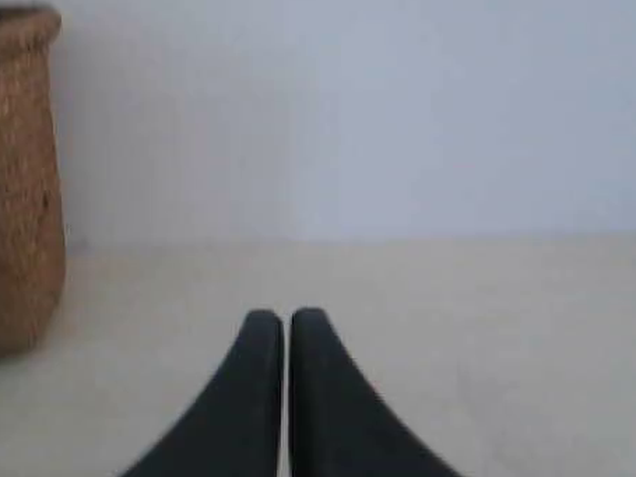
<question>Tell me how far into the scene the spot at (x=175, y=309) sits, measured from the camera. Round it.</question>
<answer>It's roughly 58 centimeters from the lens.</answer>
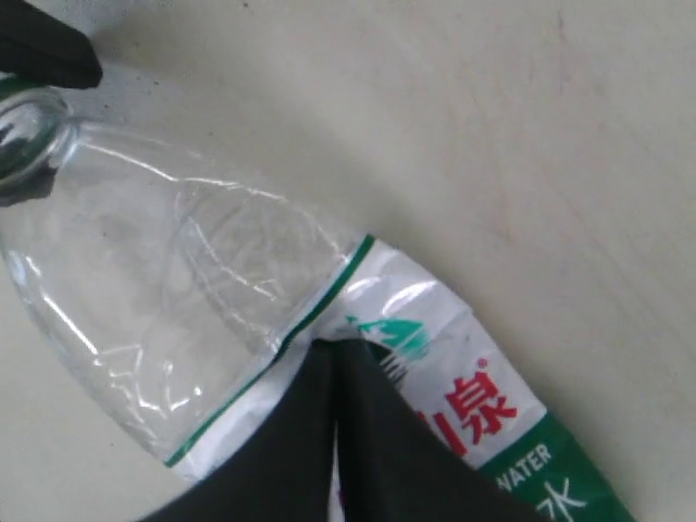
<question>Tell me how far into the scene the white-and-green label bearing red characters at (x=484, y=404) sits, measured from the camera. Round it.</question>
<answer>It's roughly 10 centimeters from the lens.</answer>
